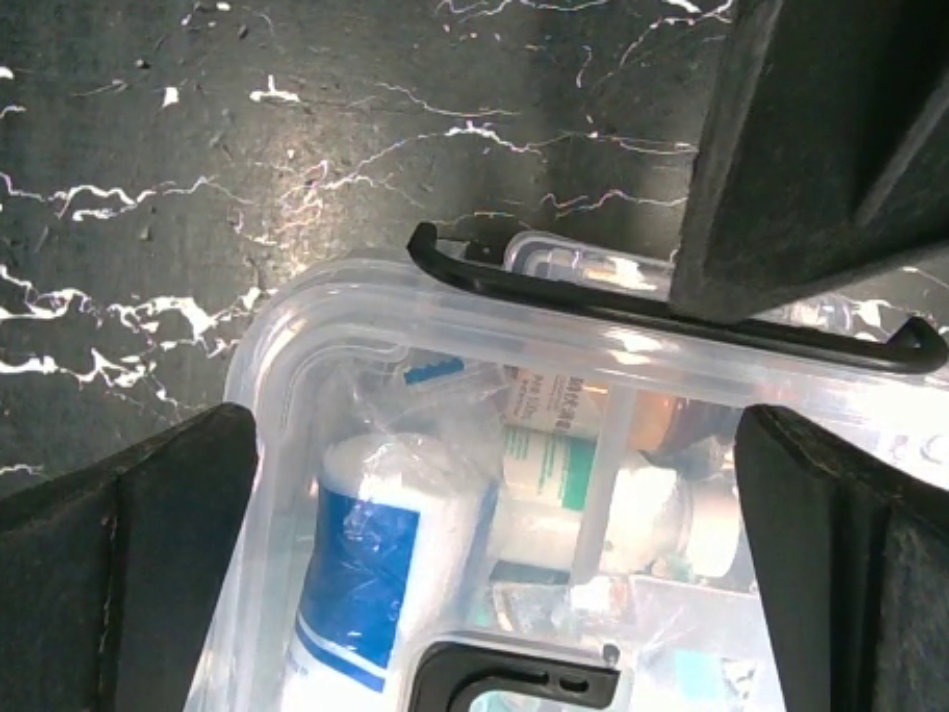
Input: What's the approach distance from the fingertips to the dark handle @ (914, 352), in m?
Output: I'd say 0.012 m.
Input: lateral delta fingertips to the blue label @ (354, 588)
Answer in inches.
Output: Roughly 1.1 in to the left for the blue label @ (354, 588).
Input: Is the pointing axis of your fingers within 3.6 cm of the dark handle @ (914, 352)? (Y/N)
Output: N
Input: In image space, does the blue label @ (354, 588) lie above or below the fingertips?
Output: The blue label @ (354, 588) appears below the fingertips in the image.
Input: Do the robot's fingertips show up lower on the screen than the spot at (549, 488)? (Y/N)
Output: N.
